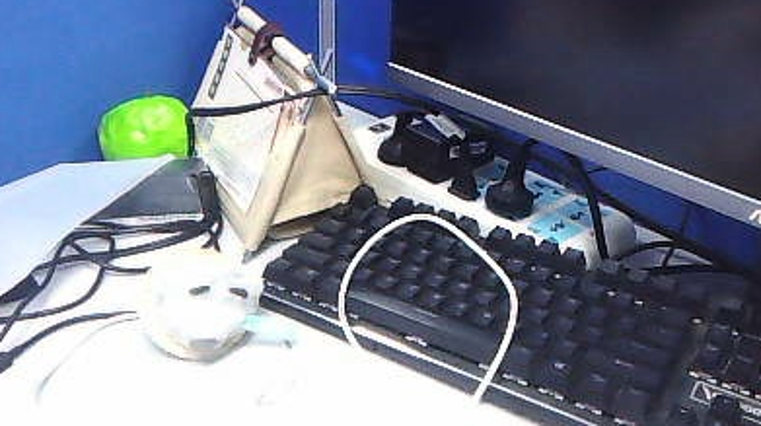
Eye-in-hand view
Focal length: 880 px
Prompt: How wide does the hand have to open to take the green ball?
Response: Around 2.0 inches.

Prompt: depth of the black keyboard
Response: Around 20.4 inches.

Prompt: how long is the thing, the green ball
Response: Around 2.9 inches.

